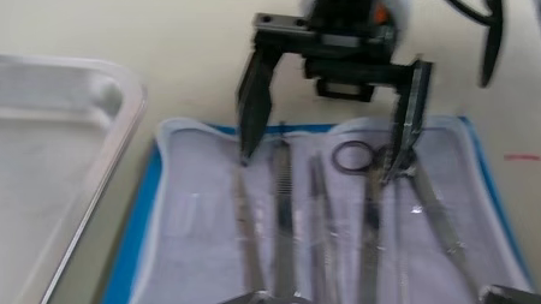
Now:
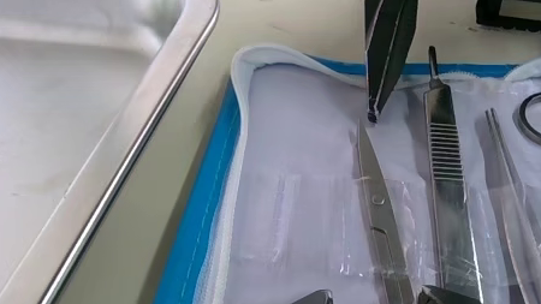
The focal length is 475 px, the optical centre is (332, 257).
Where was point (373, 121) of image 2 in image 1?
[244, 165]
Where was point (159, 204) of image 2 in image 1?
[116, 221]
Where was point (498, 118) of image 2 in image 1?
[321, 157]
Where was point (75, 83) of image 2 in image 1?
[51, 147]
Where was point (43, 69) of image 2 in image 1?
[28, 138]
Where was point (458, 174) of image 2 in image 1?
[290, 193]
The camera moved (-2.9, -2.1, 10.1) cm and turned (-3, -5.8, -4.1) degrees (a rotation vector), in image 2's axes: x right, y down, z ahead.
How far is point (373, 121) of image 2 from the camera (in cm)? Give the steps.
In image 1: (244, 165)
Lens distortion: small
Without the rotation = (244, 165) rotated by (3, 5.8, 4.1) degrees = (300, 136)
Shift in x = 300 − 373 = -73 px
Pixels from centre = 300 − 332 = -32 px
Depth = (focal length × move right − pixels from centre × move ahead) / shift = (475 × (-2.9) − (-32) × 10.1) / (-73) = (-1377.5 − (-323.2)) / (-73) = -1054.3 / (-73) = 14.4 cm
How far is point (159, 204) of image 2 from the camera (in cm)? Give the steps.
In image 1: (116, 221)
Lens distortion: small
Without the rotation = (116, 221) rotated by (3, 5.8, 4.1) degrees = (174, 185)
Shift in y = 185 − 204 = -19 px
Pixels from centre = 185 − 257 = -72 px
Depth = (focal length × move down − pixels from centre × move ahead) / shift = (475 × (-2.1) − (-72) × 10.1) / (-19) = (-997.5 − (-727.2)) / (-19) = -270.3 / (-19) = 14.2 cm
